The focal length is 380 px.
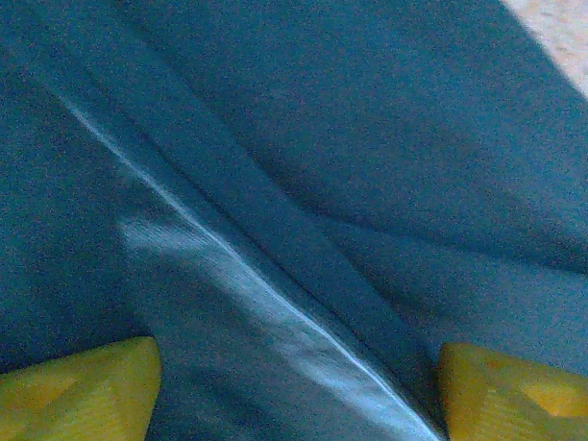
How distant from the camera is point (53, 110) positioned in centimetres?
8.1

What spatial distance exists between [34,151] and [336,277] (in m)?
0.075

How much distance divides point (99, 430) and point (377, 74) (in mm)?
105

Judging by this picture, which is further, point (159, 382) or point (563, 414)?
point (159, 382)

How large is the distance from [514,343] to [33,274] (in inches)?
5.11

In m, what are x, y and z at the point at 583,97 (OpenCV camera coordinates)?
(0.093, -0.040, 0.120)

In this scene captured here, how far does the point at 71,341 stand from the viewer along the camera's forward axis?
0.089m

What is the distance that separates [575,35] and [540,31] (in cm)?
1.3

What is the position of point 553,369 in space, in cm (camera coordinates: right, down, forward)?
(5.1, 2.9, 7.3)

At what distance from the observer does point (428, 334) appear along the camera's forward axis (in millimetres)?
106

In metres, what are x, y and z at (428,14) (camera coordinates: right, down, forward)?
(0.038, -0.058, 0.105)

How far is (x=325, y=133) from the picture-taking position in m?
0.103

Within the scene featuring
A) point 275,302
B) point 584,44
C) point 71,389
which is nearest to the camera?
point 71,389

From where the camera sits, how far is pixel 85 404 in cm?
6.4

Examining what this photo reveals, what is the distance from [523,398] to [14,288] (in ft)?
0.351

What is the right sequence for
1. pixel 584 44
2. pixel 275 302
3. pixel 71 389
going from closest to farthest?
pixel 71 389 → pixel 275 302 → pixel 584 44

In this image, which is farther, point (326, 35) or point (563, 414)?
point (326, 35)

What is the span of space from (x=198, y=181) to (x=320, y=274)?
0.120 ft

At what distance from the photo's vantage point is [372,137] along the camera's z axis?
0.106 metres

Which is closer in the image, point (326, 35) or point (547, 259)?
point (326, 35)

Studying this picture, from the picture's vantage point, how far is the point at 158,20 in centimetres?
9.0

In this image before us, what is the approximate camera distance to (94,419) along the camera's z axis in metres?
0.066

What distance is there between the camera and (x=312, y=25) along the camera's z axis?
0.320 ft
